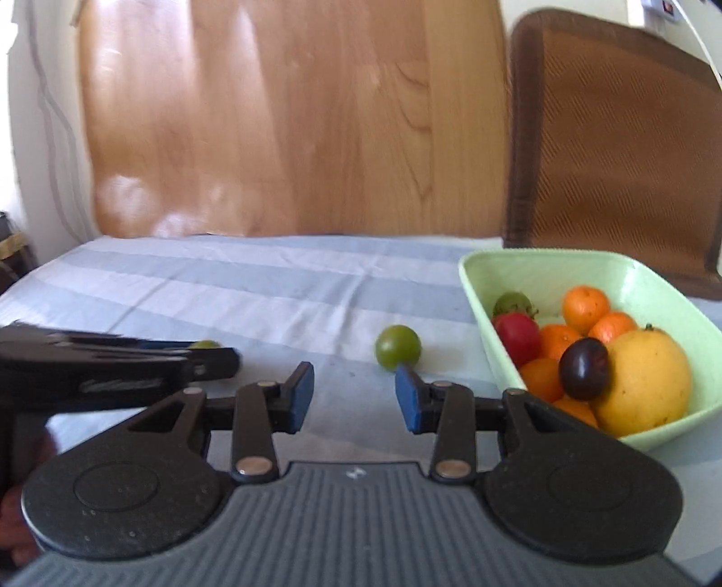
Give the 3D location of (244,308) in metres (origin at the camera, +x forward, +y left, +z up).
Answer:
(0.279, 0.092, -0.015)

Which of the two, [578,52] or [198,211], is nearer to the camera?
[578,52]

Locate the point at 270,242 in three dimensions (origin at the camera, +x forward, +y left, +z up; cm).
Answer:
(43.6, 10.9, 6.4)

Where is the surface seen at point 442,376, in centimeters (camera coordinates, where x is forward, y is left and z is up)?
(19.6, -5.4, -5.2)

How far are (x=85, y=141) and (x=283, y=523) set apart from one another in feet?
2.626

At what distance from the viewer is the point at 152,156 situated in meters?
0.474

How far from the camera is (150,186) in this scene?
1.637 feet

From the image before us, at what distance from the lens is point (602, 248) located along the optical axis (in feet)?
1.115

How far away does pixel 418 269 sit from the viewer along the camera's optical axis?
0.335 metres

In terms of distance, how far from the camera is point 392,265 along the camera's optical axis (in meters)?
0.347

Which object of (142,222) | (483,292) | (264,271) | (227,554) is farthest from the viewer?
(142,222)

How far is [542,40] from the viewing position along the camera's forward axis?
238 millimetres

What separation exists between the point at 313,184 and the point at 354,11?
23.5 centimetres

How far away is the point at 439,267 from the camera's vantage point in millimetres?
339

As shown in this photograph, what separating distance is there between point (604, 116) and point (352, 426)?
1.316 feet

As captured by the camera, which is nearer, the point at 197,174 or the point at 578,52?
the point at 578,52

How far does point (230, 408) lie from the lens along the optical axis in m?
0.084

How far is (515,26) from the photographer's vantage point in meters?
0.243

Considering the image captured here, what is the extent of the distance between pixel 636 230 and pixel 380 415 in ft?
1.308

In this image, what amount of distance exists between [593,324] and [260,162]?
42.7 centimetres

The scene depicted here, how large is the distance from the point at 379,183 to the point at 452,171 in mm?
92

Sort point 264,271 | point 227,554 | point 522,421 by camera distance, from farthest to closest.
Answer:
point 264,271 → point 522,421 → point 227,554
